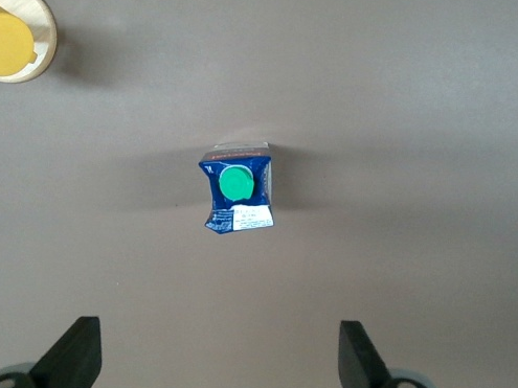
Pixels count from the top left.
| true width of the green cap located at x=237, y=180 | 3 centimetres |
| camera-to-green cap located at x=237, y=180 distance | 38 centimetres |
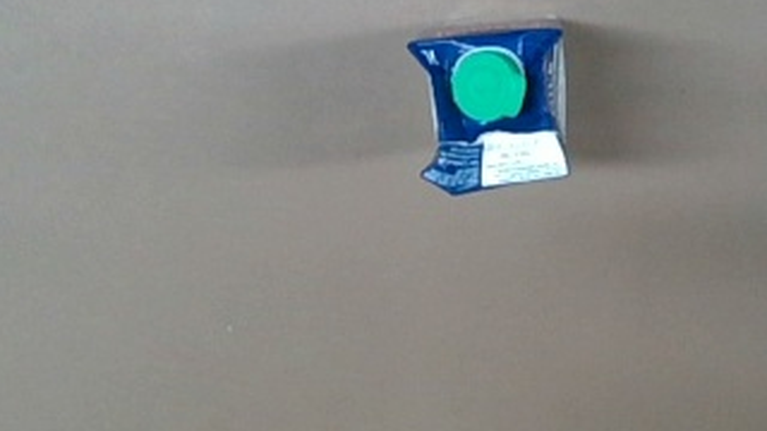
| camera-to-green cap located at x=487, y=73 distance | 41 centimetres |
